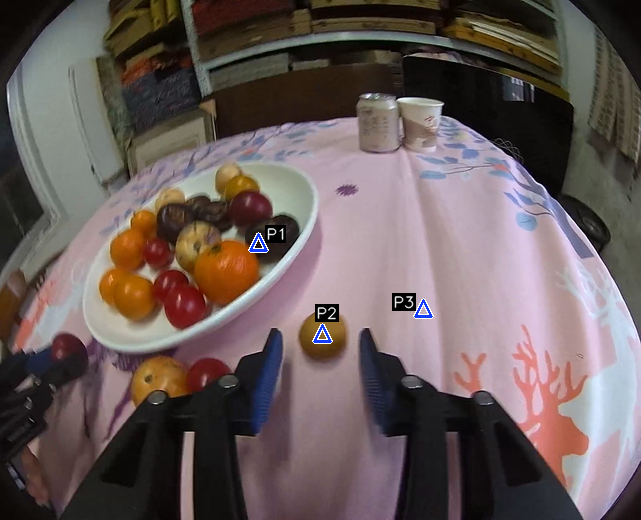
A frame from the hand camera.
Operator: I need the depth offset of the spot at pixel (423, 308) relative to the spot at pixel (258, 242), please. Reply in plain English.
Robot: Close to -2.5 centimeters.
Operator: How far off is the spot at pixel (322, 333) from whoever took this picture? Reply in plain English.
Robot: Estimated at 12.8 centimeters.
